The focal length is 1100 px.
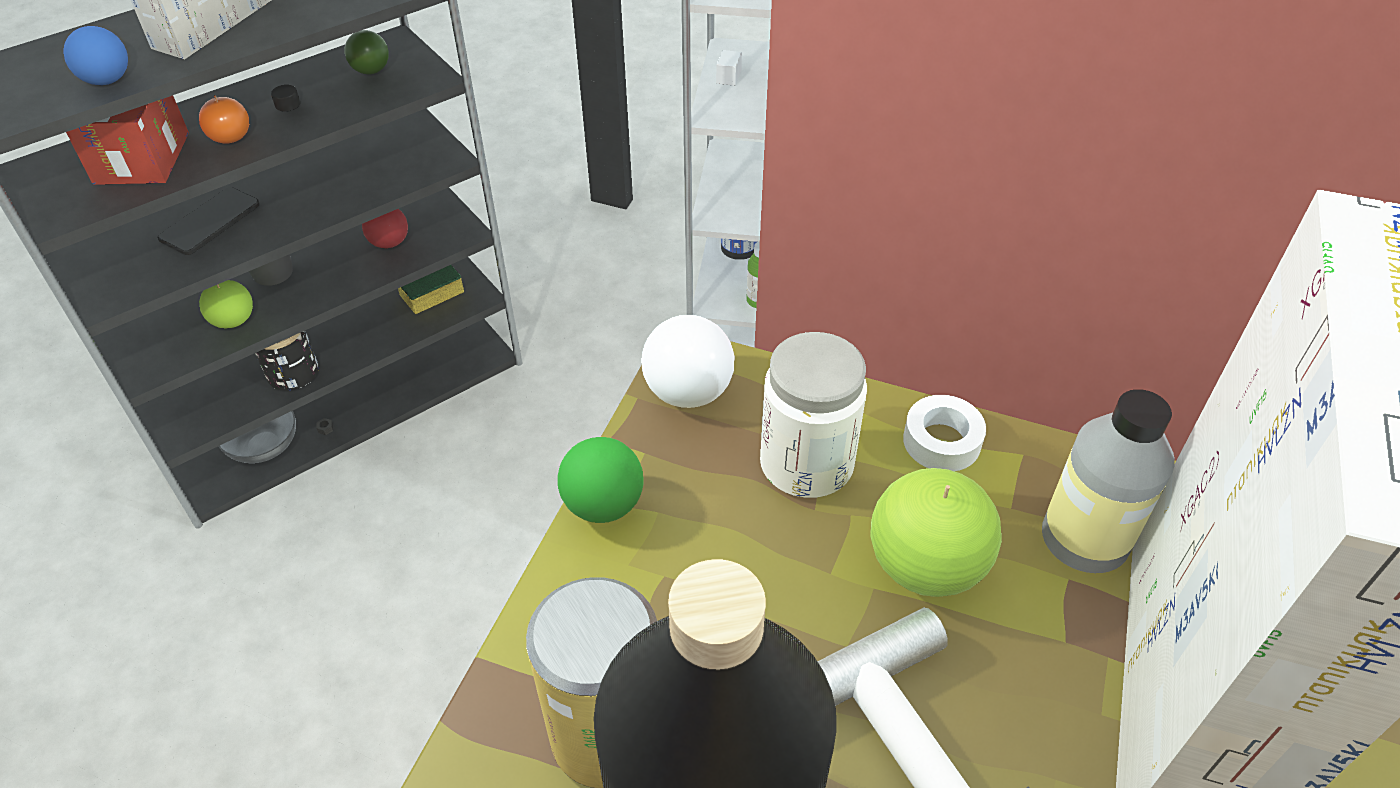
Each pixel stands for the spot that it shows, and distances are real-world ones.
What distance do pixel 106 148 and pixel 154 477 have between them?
2.276 ft

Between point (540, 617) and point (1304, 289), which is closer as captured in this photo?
point (1304, 289)

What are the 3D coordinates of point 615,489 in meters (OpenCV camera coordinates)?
(-0.054, 0.061, 0.698)

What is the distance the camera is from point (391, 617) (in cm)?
172.2

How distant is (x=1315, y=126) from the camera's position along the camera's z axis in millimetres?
850

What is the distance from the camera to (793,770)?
0.370 meters

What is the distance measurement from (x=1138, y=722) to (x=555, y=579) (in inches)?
13.96

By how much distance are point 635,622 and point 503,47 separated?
2.542 metres

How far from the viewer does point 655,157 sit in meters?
2.516

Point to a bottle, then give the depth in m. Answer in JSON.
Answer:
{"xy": [1110, 484], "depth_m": 0.643}

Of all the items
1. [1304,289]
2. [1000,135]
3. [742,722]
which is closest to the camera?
[742,722]

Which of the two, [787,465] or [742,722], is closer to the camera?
[742,722]

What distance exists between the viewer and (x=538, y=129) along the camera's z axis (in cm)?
259.0

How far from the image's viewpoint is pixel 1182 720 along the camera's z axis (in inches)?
20.38

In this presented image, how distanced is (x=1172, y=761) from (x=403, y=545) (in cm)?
147.9

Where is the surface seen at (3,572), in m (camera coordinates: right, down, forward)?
(-1.131, 0.290, 1.779)

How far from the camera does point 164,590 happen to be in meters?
1.756

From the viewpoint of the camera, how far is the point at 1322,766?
484 mm
